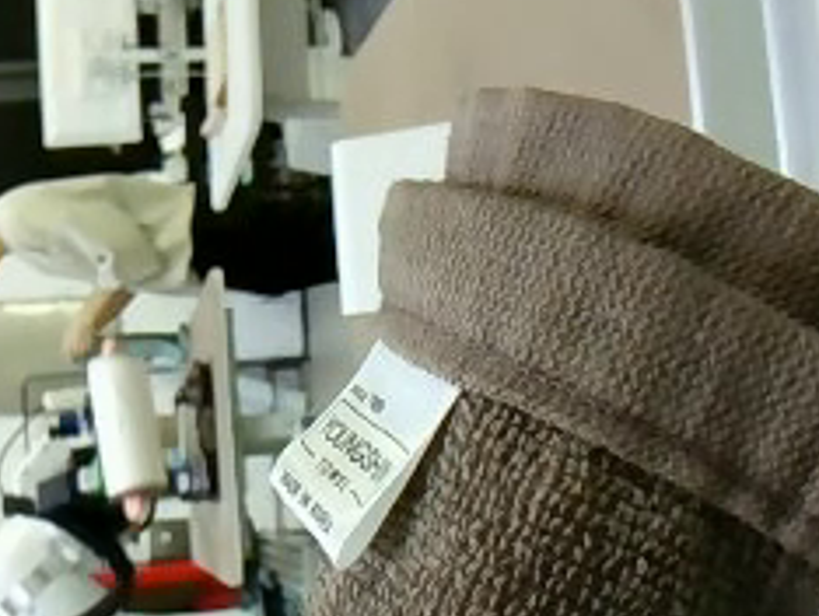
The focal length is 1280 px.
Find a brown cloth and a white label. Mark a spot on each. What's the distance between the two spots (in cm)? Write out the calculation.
Brown cloth: at (708, 418), depth ~ 10.5 cm
White label: at (351, 463), depth ~ 12.0 cm
Offset in the image plane ~ 3.0 cm
Depth offset = 12.0 - 10.5 = 1.5 cm
Total distance = sqrt(offset in the image plane**2 + depth offset**2) = sqrt(3.0**2 + 1.5**2) = 3.4 cm
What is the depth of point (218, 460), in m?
2.521
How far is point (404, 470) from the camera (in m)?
0.114
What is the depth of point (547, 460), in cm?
10.9
